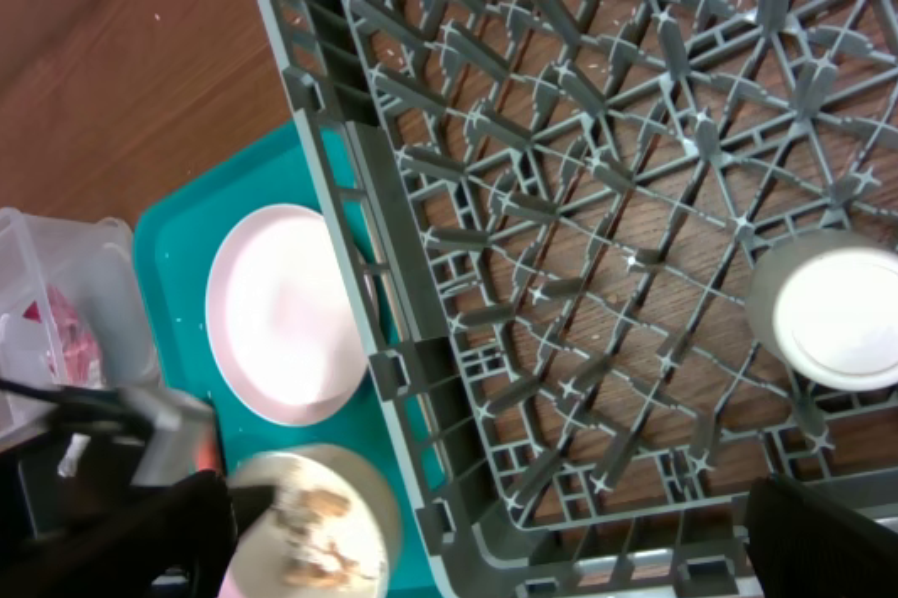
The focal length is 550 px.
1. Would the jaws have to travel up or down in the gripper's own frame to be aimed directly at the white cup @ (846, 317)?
down
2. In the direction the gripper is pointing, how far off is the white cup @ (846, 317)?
approx. 11.6cm
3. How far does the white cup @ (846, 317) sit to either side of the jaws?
right by 13.6cm
